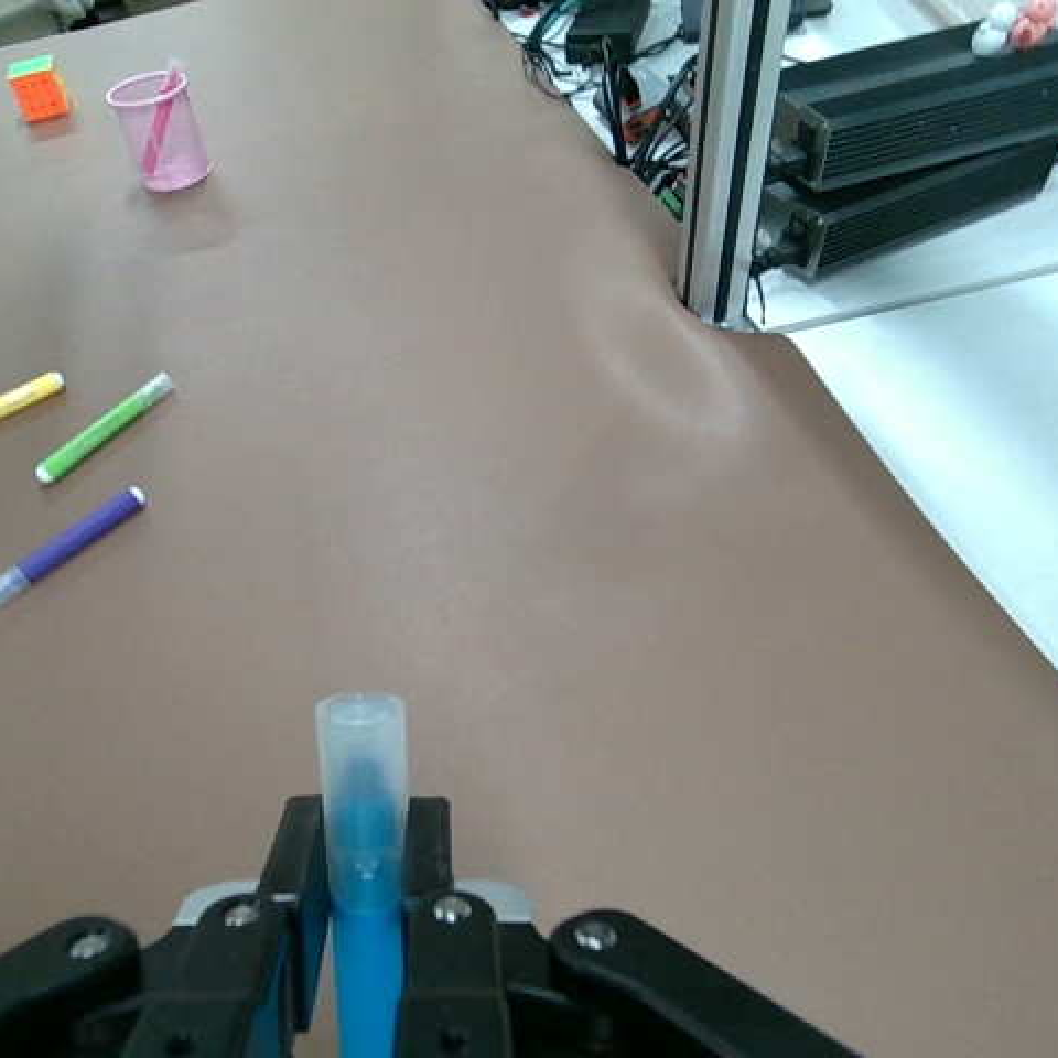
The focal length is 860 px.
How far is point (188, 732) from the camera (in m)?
0.48
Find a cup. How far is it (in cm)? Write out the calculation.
Location: (157, 111)
Opposite edges: (127, 141), (195, 121)
Size in the image = sqrt((195 - 127)^2 + (141 - 121)^2) = 71 px
Actual size ≈ 7.6 cm
Distance = focal length * actual size / size in the image = 860 * 7.6 / 71 = 92.1 cm
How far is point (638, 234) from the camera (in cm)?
76.2
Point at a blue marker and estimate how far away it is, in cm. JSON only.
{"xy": [358, 726], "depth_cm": 14.5}
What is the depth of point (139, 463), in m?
0.64
